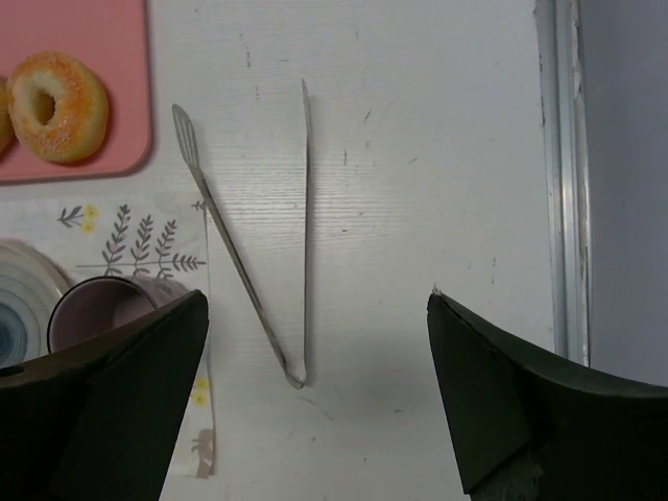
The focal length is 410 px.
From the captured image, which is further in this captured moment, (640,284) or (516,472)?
(640,284)

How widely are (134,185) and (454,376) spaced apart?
0.366 metres

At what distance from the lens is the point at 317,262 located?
38.3 centimetres

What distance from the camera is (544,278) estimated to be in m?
0.379

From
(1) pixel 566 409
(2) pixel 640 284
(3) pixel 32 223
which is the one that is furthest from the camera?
(3) pixel 32 223

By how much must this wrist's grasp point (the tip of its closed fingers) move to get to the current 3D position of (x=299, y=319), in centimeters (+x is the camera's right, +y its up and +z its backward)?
(-2.7, -4.2, -23.3)

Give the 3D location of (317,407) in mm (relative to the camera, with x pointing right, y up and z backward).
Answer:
(-15, -140, -380)

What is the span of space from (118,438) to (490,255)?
1.153ft

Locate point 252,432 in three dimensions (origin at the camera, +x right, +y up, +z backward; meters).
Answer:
(-0.077, -0.164, -0.380)

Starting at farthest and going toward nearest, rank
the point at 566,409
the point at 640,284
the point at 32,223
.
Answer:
the point at 32,223, the point at 640,284, the point at 566,409

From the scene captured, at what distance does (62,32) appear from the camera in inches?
15.29

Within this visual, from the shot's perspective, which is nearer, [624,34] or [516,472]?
[516,472]

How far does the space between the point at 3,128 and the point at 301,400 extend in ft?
1.208

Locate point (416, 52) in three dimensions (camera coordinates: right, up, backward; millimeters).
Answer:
(79, 195, -388)

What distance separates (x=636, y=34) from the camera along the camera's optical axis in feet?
1.151

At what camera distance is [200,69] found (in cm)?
39.0

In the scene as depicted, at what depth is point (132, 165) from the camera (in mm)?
379

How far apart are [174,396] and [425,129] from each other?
33.7cm

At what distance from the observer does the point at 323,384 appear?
1.248ft

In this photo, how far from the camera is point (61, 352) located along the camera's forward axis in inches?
3.58

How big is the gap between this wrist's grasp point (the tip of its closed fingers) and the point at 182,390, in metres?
0.053

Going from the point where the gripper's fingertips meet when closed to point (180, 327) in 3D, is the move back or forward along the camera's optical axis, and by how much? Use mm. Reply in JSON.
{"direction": "back", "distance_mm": 25}

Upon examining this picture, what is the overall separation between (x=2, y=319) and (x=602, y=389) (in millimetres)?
473

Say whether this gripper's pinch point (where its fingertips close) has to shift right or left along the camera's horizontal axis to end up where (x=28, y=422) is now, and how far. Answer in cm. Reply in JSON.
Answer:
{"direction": "left", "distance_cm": 4.2}

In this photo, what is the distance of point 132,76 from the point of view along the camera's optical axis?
1.268 ft

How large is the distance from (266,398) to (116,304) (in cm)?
16.1

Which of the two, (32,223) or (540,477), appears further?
(32,223)
